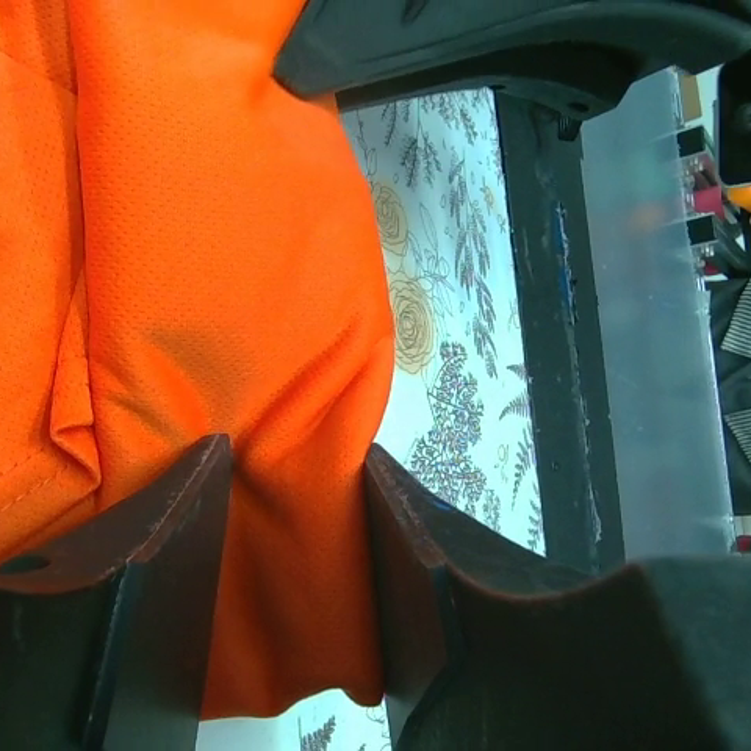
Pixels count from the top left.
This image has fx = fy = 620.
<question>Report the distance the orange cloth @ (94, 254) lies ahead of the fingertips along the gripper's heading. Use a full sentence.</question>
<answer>Counting only the direction the gripper points, the orange cloth @ (94, 254) is ahead of the jaw tips by 1.8 centimetres.</answer>
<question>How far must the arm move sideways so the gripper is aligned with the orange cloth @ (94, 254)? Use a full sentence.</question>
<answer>Taken left-right from the claw, the orange cloth @ (94, 254) is located 4.0 centimetres left.</answer>
